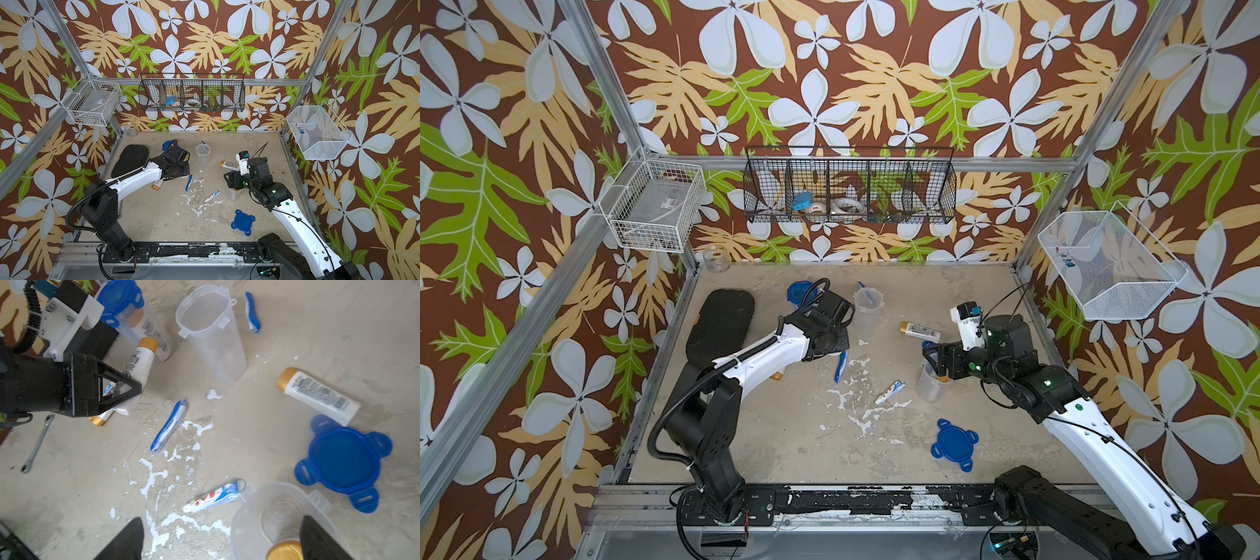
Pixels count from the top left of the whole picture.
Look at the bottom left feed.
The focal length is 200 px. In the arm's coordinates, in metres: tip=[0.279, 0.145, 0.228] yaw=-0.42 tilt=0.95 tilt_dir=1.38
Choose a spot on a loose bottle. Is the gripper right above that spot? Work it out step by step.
Loose bottle: at (318, 398)
Spot straight below the gripper: (267, 521)
Offset right in the image ≈ 0.090 m
Offset up in the image ≈ 0.153 m
Image right, in the arm's axes = (cos(yaw), sin(yaw)) = (cos(-0.42), sin(-0.42)) = (0.913, -0.408)
Image up, in the arm's axes = (-sin(yaw), cos(yaw)) = (0.408, 0.913)
Move = offset right * image right + offset up * image up = 0.090 * (0.913, -0.408) + 0.153 * (0.408, 0.913) = (0.145, 0.103) m
New position = tip + move = (0.279, 0.145) + (0.145, 0.103) = (0.424, 0.248) m
Distance to move = sqrt(0.145^2 + 0.103^2) = 0.178 m
Lined up (within 0.02 m)? 0.178 >= 0.02, so no
